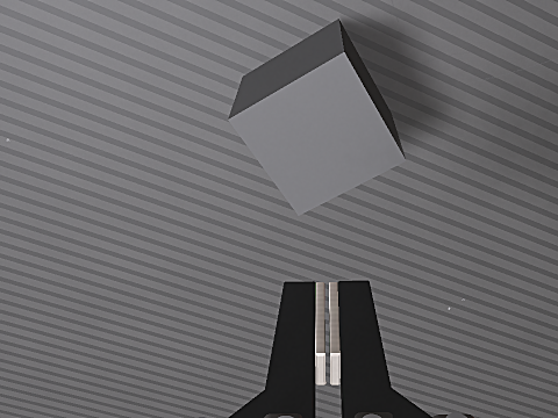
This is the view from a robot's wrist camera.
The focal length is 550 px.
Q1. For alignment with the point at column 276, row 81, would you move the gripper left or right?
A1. left

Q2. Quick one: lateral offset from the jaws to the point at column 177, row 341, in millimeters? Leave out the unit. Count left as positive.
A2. 89

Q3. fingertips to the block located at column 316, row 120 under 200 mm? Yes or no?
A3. yes

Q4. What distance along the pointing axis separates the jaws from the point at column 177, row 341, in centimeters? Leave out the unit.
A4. 13.1

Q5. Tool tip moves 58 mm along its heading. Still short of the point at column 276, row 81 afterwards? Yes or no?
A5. yes

